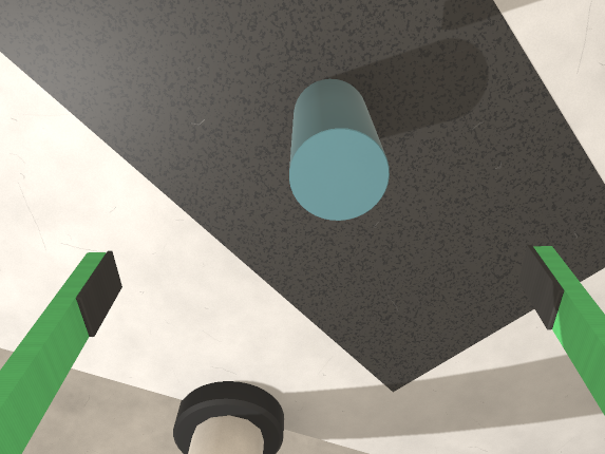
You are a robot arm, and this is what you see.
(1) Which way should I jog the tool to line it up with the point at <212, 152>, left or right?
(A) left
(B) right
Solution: A
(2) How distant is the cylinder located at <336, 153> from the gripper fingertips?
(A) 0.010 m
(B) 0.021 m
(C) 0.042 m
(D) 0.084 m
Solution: D
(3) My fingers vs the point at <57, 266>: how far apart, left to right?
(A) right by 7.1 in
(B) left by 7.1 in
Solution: B
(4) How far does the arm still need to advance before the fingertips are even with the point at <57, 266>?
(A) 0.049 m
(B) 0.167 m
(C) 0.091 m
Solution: B
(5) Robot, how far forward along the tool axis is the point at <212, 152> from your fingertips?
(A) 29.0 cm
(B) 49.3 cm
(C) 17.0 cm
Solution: C
